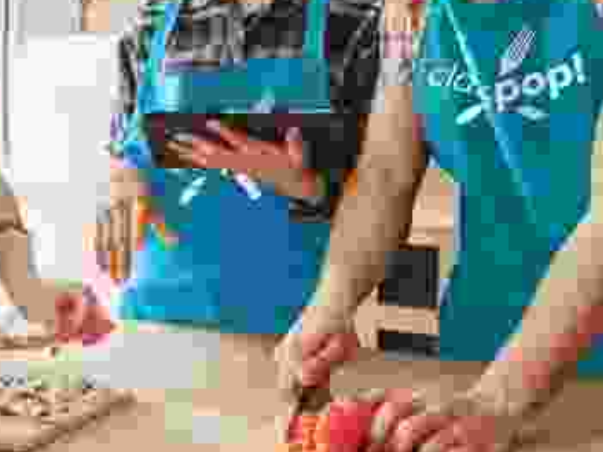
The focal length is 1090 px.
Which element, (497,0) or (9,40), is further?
(9,40)

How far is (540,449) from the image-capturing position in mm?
1291

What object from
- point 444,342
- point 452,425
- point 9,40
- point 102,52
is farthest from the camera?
point 9,40

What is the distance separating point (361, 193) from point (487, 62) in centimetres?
29

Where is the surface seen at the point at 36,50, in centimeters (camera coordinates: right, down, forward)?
(-102, -68, 412)

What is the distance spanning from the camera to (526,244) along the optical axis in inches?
68.2

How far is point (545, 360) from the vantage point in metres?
1.35

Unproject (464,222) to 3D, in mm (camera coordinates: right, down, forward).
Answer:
(258, -7, 1771)

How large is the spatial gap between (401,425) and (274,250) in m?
0.87

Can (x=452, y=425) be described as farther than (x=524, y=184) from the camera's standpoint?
No

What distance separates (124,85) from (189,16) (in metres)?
0.21

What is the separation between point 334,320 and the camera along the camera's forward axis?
1548mm

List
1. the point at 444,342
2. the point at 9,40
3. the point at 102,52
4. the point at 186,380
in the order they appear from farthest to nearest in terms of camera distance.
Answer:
the point at 9,40
the point at 102,52
the point at 444,342
the point at 186,380

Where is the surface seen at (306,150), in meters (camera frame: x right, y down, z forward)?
(0.01, -0.13, 1.86)

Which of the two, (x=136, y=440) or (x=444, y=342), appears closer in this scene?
(x=136, y=440)

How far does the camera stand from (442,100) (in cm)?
166

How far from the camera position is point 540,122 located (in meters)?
1.61

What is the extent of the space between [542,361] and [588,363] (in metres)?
0.35

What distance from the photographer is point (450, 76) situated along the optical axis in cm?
164

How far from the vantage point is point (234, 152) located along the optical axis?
1811 millimetres

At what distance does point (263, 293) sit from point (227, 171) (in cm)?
28

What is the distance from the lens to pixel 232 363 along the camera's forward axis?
5.35ft

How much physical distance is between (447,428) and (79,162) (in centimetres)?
307
